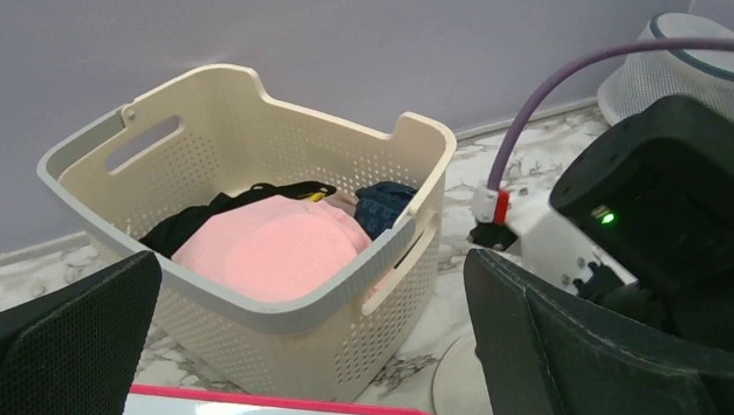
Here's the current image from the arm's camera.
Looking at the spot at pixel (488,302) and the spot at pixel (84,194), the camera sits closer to the spot at pixel (488,302).
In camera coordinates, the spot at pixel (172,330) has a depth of 0.497 meters.
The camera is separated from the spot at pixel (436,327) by 0.544 meters.
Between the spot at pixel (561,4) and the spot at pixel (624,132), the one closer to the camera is the spot at pixel (624,132).
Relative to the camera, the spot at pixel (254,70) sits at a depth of 0.643 meters.
